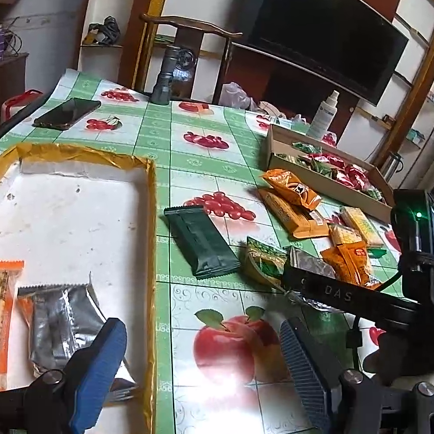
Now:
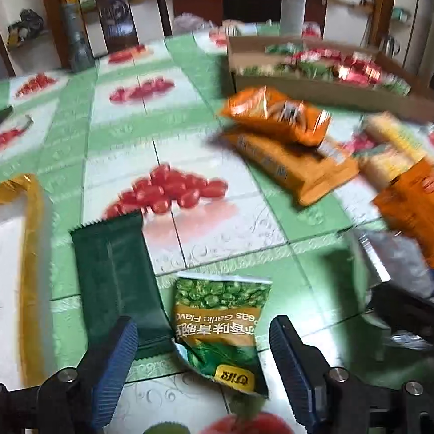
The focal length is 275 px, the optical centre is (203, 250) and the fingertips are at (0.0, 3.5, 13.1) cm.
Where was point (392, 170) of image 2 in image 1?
[345, 239]
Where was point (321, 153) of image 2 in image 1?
[310, 216]
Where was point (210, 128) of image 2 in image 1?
[250, 183]
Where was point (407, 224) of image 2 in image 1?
[338, 265]
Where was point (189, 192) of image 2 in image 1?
[235, 211]
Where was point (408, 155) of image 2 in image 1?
[362, 236]
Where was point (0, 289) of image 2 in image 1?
[104, 217]
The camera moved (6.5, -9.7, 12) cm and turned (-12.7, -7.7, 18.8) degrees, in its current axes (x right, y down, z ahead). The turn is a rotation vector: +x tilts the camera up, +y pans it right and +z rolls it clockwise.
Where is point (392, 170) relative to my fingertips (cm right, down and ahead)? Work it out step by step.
Match in image 1: (345, 239)
Lens distortion: too large to triangulate
Estimated depth ≈ 18.2 cm
Right of the camera ≈ 15.8 cm
Down from the camera ≈ -6.6 cm
From the fingertips = (right, down, depth) - fingertips = (15.8, -6.6, 18.2) - (0.0, 3.5, 13.1) = (15.8, -10.1, 5.1) cm
Would closing now pinch that exact spot? no
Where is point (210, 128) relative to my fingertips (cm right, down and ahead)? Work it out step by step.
Match in image 1: (250, 183)
Lens distortion: significant, but it mostly cancels in the depth
Without the rotation = (250, 183) rotated by (12.7, 7.7, -18.8) degrees = (257, 91)
Parallax in x = 257 - 210 = 47 px
Pixels from centre = 257 - 203 = 54 px
Depth = (focal length * move right - pixels from centre * move ahead) / parallax = (275 * 6.5 - 54 * 12) / 47 = (1787.5 - 648) / 47 = 1139.5 / 47 = 24.2 cm
Right of the camera ≈ 0.8 cm
Down from the camera ≈ -11.6 cm
From the fingertips = (right, down, depth) - fingertips = (0.8, -11.6, 24.2) - (0.0, 3.5, 13.1) = (0.8, -15.1, 11.1) cm
Would closing now pinch that exact spot? no
